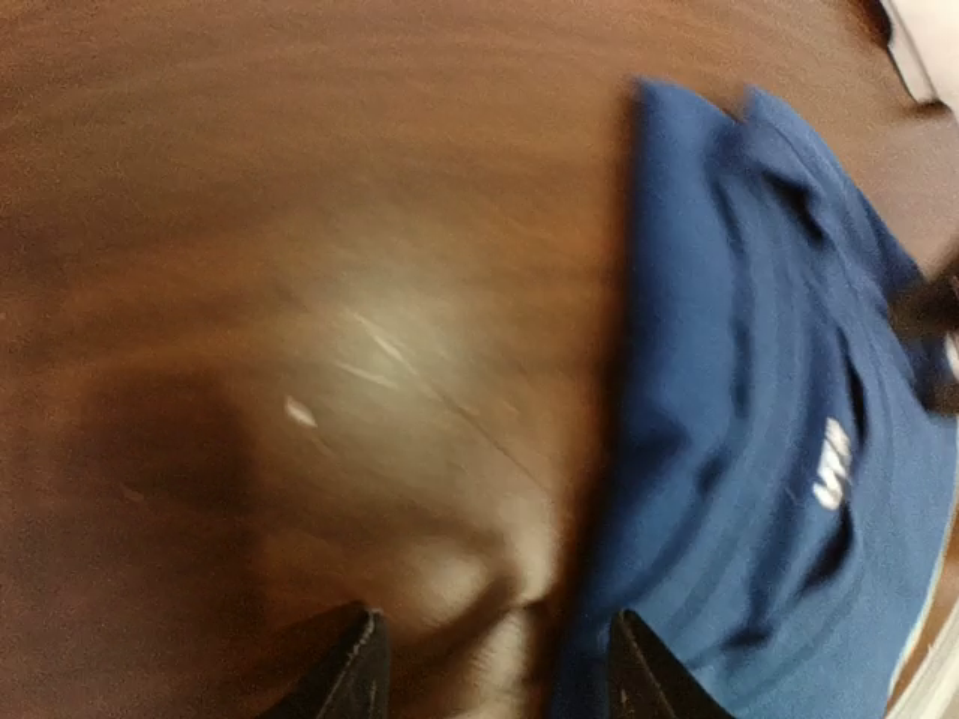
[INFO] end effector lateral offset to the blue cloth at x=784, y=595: right 0.08 meters
